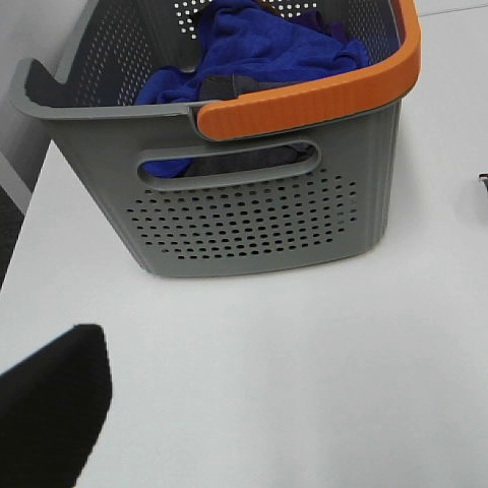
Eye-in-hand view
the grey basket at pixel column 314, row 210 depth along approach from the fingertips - 26 cm.
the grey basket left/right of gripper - Right.
